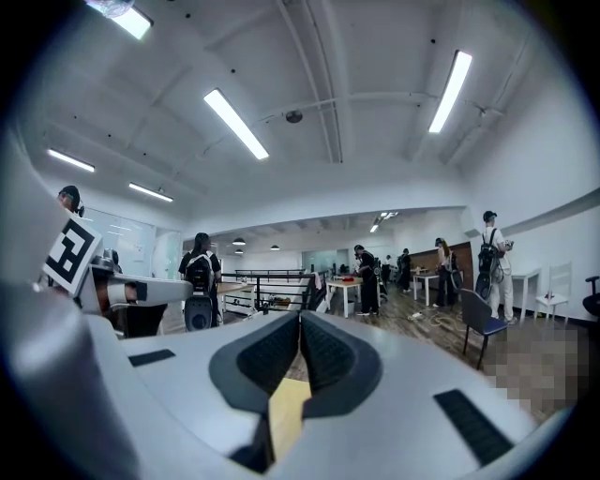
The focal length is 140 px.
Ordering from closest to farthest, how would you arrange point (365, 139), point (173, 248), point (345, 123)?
point (345, 123) → point (365, 139) → point (173, 248)

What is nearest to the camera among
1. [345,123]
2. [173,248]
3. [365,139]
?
[345,123]

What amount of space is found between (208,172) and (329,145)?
10.824 feet

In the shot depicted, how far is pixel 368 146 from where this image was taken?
2527mm

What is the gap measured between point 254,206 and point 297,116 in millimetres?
2417

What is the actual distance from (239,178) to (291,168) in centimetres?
158.5

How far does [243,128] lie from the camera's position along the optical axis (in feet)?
4.669

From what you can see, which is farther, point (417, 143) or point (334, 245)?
point (334, 245)

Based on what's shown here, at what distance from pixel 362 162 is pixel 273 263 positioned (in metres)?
4.576

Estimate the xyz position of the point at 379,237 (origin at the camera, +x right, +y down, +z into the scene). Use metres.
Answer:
(3.040, -0.164, 5.204)

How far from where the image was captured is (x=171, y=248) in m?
3.832

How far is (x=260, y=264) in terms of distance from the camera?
5.716 m

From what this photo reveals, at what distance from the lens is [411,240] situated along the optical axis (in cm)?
474.7

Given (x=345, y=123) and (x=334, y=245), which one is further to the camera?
(x=334, y=245)

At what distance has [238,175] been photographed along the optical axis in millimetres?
3613

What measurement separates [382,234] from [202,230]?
6419mm

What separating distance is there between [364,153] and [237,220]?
3.482 m

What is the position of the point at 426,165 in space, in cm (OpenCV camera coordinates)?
(280.7, -173.9, 236.4)

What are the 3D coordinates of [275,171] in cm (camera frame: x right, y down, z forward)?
(-70.6, -181.6, 336.2)

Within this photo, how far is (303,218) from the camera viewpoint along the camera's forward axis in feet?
9.697

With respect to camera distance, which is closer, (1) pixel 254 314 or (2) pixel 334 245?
(1) pixel 254 314

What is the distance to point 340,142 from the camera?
2387 millimetres

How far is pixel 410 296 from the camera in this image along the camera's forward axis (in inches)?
147.12
